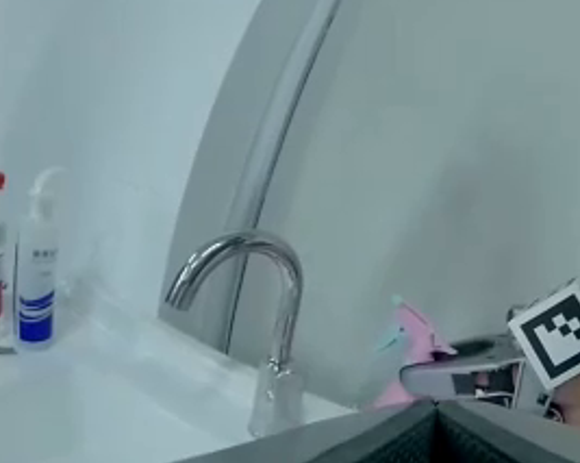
> Find the real distance, not the image one, between the point at (287, 333) and the point at (476, 16). Use a full sentence.
The point at (476, 16) lies at a distance from the point at (287, 333) of about 667 mm.
> Estimate how far from the lens the chrome faucet is. Use a full sentence.
From the lens, the chrome faucet is about 374 mm away.
> Is distance camera to the point at (550, 242) smaller than 300 mm? (Y/N)
N
